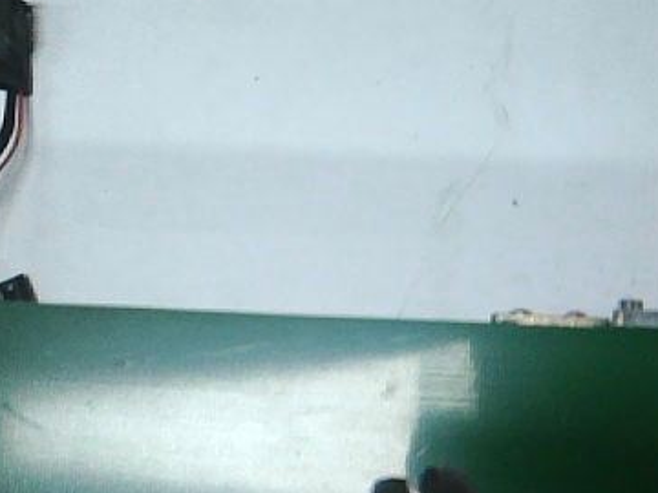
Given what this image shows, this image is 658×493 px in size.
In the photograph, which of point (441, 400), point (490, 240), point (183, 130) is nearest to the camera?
point (441, 400)

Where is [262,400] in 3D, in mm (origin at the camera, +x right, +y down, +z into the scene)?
(-18, 43, 249)

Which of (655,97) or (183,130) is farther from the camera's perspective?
(183,130)

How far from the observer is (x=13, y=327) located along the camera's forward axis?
265mm

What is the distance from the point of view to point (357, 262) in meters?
0.325

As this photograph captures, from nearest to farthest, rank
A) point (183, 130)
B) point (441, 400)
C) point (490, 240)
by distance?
point (441, 400) < point (490, 240) < point (183, 130)

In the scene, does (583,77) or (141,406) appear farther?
(583,77)

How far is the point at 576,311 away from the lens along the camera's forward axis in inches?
12.12

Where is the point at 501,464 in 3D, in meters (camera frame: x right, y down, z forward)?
(0.046, 0.058, 0.234)

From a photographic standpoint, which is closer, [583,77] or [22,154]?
[583,77]

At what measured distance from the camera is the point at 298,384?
24.8 centimetres

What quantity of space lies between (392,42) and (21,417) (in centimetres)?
18.7

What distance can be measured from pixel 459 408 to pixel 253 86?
0.536ft

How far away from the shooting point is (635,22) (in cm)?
33.1

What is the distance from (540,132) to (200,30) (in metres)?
0.136

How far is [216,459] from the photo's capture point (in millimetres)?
247

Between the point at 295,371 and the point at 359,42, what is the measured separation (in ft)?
0.491

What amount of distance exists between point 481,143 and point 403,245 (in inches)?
1.89

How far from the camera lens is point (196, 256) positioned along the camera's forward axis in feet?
1.099

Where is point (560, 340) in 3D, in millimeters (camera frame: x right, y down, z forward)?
(63, 25, 239)

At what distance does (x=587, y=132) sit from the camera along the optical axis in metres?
0.324

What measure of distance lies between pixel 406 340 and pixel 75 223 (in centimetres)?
15.5

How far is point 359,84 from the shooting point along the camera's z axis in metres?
0.343
